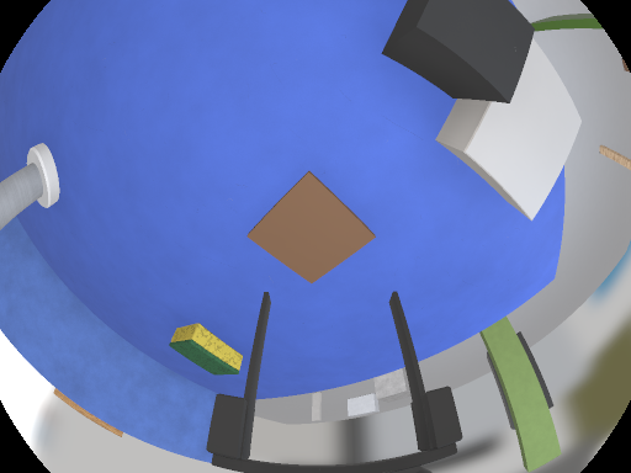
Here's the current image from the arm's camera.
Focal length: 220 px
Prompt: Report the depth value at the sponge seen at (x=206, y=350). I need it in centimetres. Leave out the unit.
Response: 23.9

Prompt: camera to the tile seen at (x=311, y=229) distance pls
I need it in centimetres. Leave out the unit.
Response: 16.4

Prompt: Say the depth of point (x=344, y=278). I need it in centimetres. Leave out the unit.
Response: 19.7

